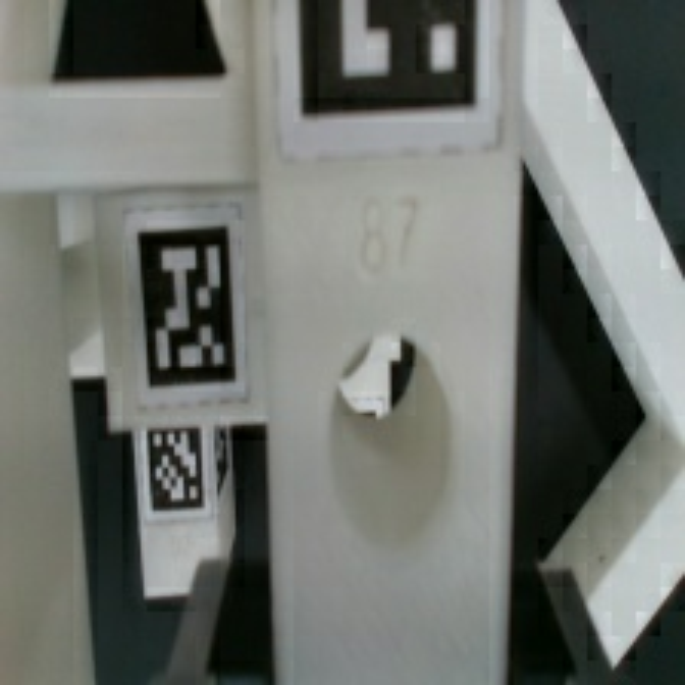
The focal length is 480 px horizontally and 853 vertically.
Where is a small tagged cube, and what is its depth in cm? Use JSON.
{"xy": [188, 295], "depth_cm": 12.3}
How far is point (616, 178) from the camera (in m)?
0.172
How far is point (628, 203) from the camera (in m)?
0.173
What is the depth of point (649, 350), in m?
0.181
